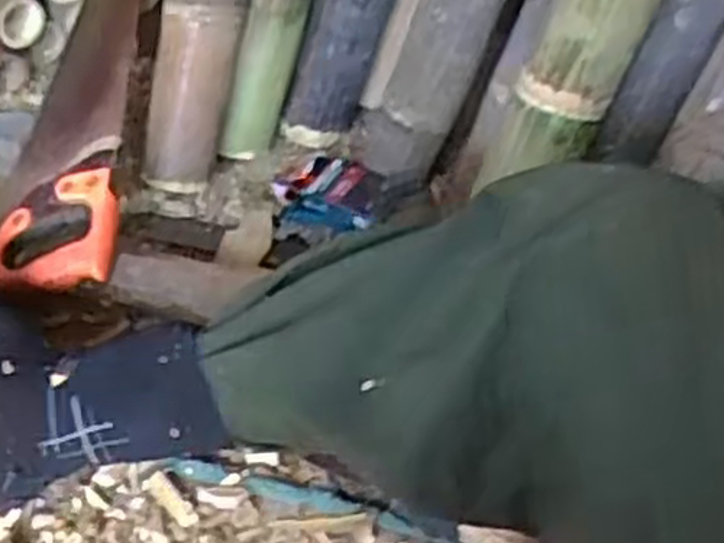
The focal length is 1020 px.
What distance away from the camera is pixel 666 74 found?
0.81 metres

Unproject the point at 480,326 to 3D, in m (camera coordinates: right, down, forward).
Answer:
(0.061, 0.031, 0.586)

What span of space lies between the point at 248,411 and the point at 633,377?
8.29 inches

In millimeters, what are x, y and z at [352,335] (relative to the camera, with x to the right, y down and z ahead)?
(-7, 37, 597)

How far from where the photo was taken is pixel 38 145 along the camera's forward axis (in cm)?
90.2

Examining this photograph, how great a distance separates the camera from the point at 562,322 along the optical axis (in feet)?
1.92

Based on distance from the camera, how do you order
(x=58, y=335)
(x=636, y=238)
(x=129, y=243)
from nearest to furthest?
(x=636, y=238) → (x=58, y=335) → (x=129, y=243)

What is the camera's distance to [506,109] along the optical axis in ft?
2.81

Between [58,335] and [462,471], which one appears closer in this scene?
[462,471]

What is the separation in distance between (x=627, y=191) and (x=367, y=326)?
15.0 cm

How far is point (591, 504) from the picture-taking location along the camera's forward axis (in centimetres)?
61.0

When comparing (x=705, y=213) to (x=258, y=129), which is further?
(x=258, y=129)

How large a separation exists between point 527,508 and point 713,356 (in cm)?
12.5

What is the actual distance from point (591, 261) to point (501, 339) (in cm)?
5.9

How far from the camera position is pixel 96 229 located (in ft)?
2.66

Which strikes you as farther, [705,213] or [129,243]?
[129,243]

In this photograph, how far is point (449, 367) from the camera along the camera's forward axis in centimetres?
59.0

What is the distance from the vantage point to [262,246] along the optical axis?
0.89 m

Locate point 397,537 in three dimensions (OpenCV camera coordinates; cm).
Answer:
(2.4, 18.4, 71.5)

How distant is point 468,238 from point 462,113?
1.202 feet

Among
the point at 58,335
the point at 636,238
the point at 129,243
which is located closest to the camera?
the point at 636,238

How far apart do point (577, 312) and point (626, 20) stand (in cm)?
28.5

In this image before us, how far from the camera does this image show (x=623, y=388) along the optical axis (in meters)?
0.59
